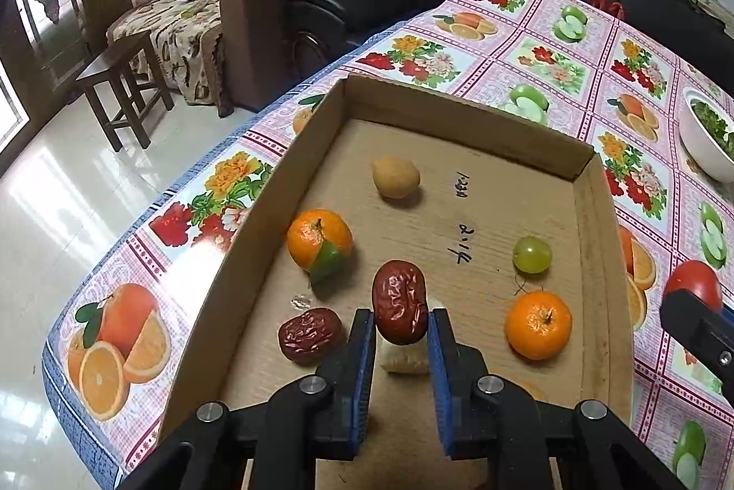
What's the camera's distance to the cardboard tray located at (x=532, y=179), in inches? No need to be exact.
10 in.
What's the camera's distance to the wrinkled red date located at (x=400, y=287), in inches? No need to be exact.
5 in.
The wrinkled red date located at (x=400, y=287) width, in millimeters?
19 mm.
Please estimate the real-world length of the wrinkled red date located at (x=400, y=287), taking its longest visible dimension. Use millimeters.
31 mm.
